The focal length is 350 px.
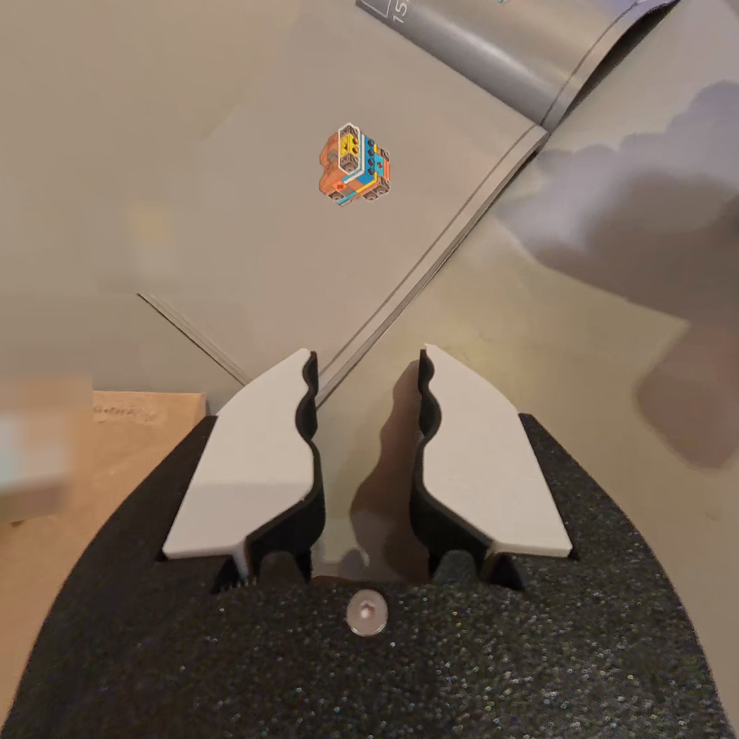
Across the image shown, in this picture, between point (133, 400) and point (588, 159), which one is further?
point (588, 159)

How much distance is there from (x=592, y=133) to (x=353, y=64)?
129mm

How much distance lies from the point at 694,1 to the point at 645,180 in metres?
0.134

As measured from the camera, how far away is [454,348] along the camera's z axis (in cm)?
15.5

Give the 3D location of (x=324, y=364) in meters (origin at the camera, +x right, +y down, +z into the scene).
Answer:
(-0.019, -0.002, 0.149)

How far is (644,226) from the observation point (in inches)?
6.76

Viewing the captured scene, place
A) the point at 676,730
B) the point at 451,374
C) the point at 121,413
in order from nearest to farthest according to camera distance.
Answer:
1. the point at 676,730
2. the point at 451,374
3. the point at 121,413

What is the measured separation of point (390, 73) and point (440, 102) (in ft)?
0.097

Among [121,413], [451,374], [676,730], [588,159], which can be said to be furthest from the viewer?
[588,159]

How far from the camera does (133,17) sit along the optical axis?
0.198m

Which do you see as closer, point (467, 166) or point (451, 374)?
point (451, 374)

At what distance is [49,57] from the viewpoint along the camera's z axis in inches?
7.47

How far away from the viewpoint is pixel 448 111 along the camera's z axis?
0.165 metres

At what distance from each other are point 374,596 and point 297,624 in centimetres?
1.1

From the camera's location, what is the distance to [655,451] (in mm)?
146

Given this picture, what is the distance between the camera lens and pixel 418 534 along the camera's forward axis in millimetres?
77

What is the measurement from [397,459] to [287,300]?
0.085 m

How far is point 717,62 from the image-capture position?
19.8 centimetres

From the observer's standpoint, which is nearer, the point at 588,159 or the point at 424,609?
the point at 424,609

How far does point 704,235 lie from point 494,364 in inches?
5.01

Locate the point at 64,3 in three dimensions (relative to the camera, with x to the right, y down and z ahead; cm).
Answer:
(-17.1, -20.4, 19.9)

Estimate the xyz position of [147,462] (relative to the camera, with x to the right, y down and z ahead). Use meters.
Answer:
(-0.087, 0.037, 0.135)

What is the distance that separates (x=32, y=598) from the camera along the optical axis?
0.412 feet
